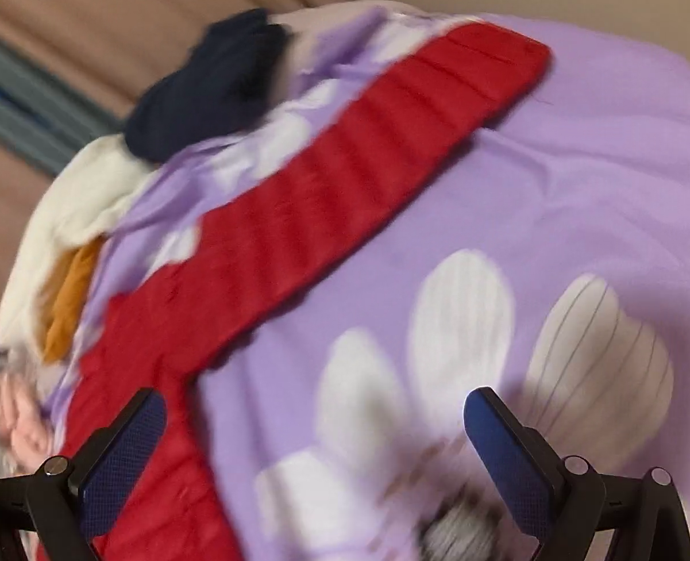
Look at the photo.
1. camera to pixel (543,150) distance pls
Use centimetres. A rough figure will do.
approx. 17 centimetres
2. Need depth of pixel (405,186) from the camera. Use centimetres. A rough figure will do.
approx. 21 centimetres
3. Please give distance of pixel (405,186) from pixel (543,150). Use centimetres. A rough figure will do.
approx. 9 centimetres
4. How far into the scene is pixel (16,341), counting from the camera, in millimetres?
approx. 541 millimetres
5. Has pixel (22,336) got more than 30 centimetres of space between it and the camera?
yes
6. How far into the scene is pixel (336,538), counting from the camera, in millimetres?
approx. 137 millimetres
